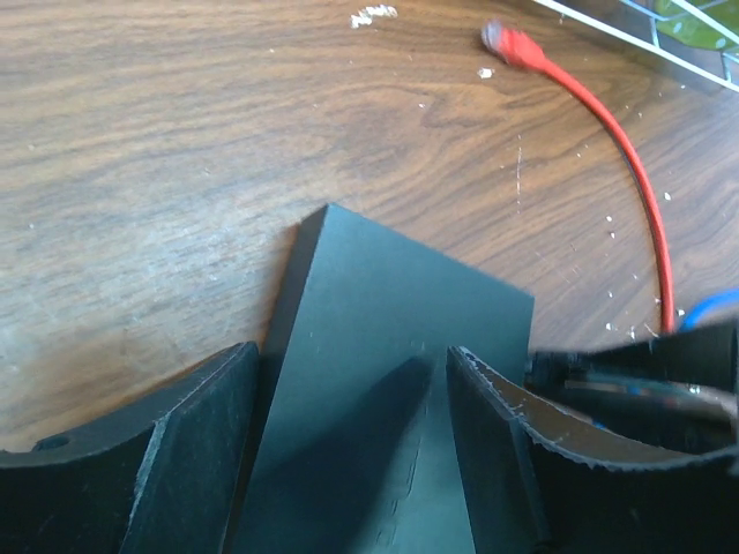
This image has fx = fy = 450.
What depth would a depth sensor at the camera report for pixel (x=719, y=188)? Tell me briefly. The distance from the camera to pixel (x=719, y=188) is 37.5 cm.
Distance from camera: which is greater, pixel (x=363, y=144) or pixel (x=594, y=188)? Tell me briefly. Between pixel (x=594, y=188) and pixel (x=363, y=144), the one that lies farther from the camera is pixel (x=594, y=188).
How long would a straight line from pixel (x=678, y=365) to pixel (x=80, y=233) be? Tell me briefly. The straight-line distance between pixel (x=678, y=365) and pixel (x=80, y=233) is 18.6 cm.
If you measured straight from pixel (x=363, y=144) to pixel (x=719, y=188) with a ruler, what would you get? Tell me briefly. Straight-line distance, pixel (x=363, y=144) to pixel (x=719, y=188): 35.0 cm.
Along the viewing direction, how far away is pixel (x=80, y=233)? Tell me briefly. The distance between the lens and pixel (x=80, y=233) is 13.1 cm.
Where along the depth axis is pixel (x=183, y=237), counting from the camera? Tell me briefly. The range from the camera to pixel (x=183, y=237) is 14.6 cm.
